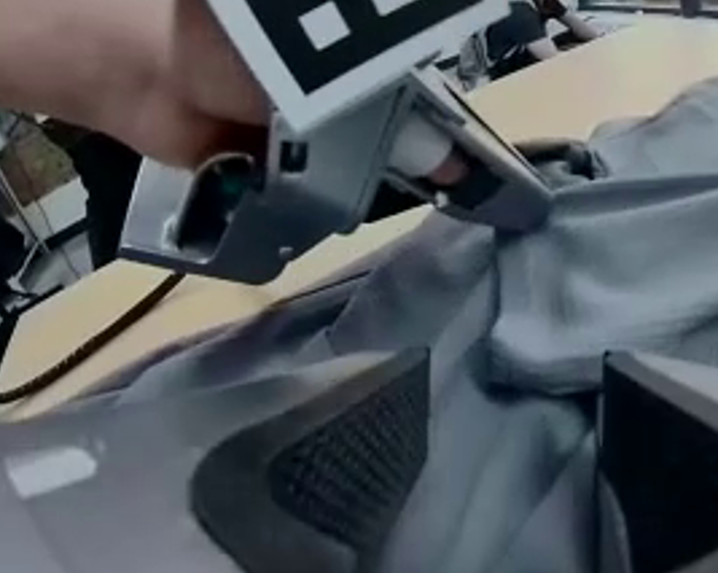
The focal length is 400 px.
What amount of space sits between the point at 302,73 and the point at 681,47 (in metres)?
0.550

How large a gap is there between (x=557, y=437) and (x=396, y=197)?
113 mm

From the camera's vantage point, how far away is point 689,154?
0.607 feet

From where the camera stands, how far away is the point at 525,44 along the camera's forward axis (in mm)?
1376

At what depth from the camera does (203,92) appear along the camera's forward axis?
0.130 metres

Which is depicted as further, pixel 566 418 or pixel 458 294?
pixel 458 294

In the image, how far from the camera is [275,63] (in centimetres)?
10.0

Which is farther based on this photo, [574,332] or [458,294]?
[458,294]

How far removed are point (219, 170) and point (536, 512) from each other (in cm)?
15.5

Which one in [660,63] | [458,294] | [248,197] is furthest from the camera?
[660,63]

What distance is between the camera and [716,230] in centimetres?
13.4

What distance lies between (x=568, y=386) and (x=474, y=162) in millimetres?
90

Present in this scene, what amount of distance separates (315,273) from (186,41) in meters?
0.188

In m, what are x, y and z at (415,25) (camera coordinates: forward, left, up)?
(0.092, -0.011, 0.067)

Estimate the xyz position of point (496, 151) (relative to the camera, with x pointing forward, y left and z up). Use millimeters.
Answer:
(134, -47, 47)

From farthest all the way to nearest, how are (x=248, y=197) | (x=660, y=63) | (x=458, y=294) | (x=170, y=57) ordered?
(x=660, y=63) → (x=458, y=294) → (x=248, y=197) → (x=170, y=57)

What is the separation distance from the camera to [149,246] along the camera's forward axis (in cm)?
16.4

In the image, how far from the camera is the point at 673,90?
0.281 m

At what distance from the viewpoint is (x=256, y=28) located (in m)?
0.095

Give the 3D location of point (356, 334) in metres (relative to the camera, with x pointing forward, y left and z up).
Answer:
(0.211, 0.002, -0.023)

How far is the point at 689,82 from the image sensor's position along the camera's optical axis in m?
0.279

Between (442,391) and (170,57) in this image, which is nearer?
(170,57)

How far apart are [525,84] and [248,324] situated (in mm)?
397
